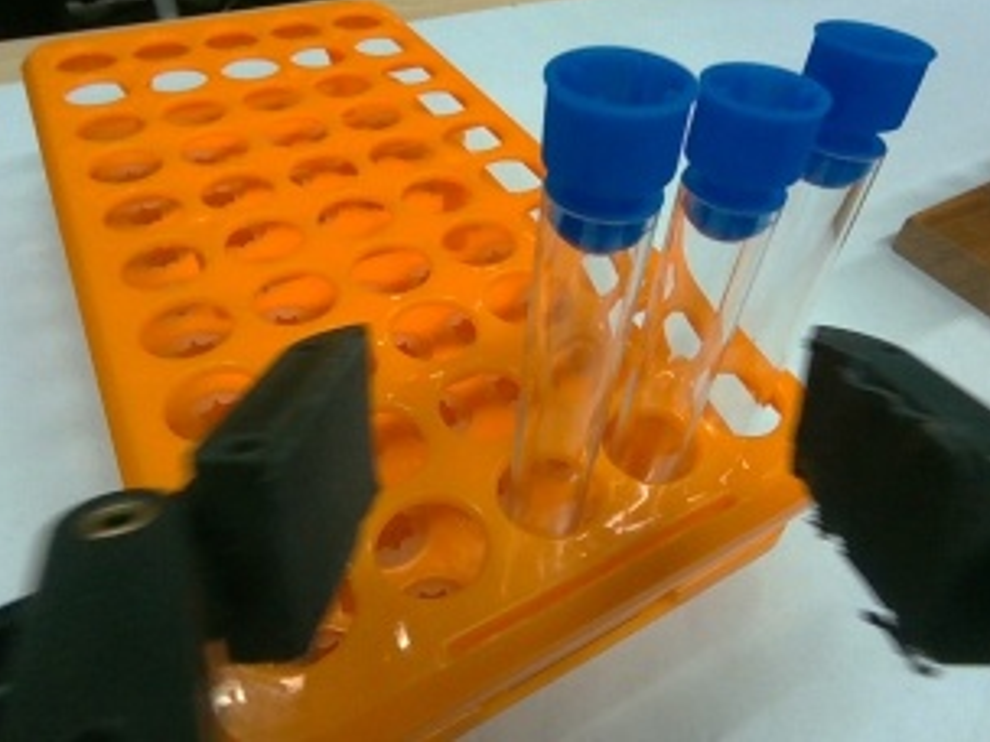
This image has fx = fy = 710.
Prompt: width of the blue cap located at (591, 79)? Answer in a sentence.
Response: The blue cap located at (591, 79) is roughly 1.5 cm across.

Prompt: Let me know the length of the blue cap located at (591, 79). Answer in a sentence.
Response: Lengthwise, the blue cap located at (591, 79) comes in at around 2.2 cm.

